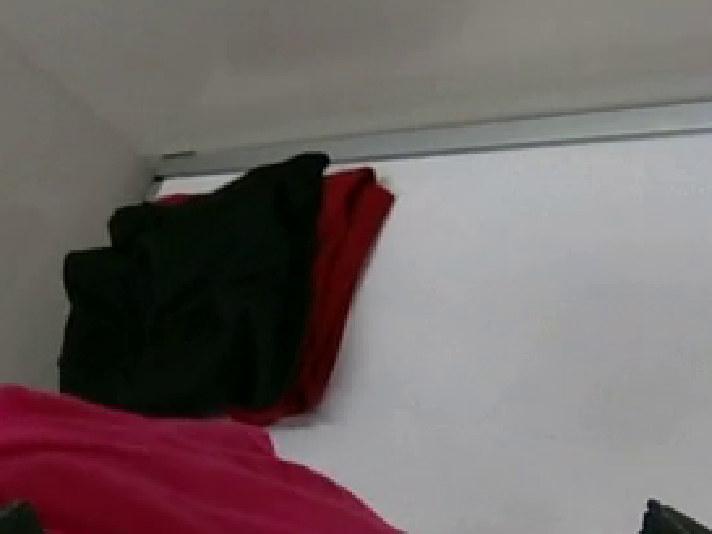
Where in the image do you see a darker red t-shirt, and how far from the camera (in centimetres)? -> <348, 261>, 75.5 cm
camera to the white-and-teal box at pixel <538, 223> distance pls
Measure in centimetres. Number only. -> Not in the image
